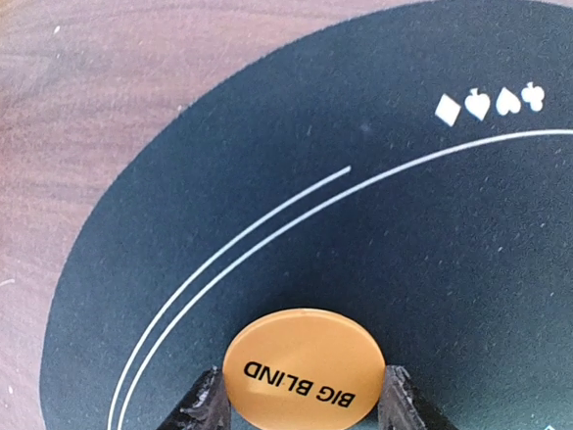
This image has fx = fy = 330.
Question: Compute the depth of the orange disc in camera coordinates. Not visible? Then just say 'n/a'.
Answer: ~0.087m

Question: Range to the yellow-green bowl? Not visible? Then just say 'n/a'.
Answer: n/a

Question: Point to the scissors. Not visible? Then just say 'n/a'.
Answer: n/a

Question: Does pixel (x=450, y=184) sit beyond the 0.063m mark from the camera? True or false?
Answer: true

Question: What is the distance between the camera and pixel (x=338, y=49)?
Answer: ~0.094m

